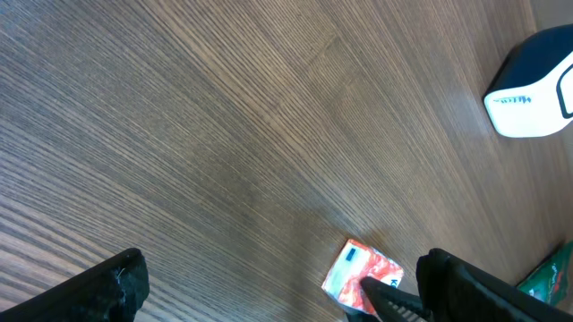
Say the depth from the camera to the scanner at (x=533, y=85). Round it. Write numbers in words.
twelve inches
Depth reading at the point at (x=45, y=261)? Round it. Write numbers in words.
six inches
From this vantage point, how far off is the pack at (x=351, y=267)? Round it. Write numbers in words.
eleven inches
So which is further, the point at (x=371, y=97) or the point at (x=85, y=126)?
the point at (x=371, y=97)
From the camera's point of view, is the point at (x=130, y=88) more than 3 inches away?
yes
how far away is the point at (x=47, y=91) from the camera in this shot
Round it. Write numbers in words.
six inches
